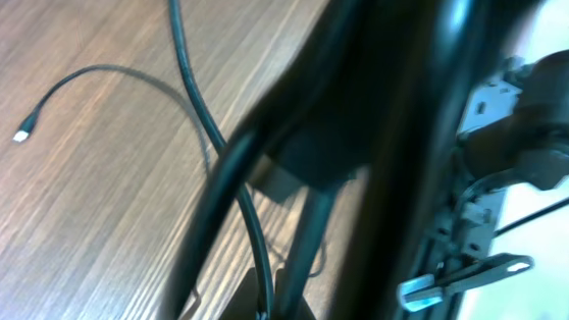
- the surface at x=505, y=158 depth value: 281 mm
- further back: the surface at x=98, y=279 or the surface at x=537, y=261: The surface at x=537, y=261
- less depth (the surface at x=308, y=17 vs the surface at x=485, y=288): The surface at x=485, y=288
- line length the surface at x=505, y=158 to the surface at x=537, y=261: 166 mm
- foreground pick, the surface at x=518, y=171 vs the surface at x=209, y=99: The surface at x=518, y=171
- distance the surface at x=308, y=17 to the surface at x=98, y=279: 362 mm
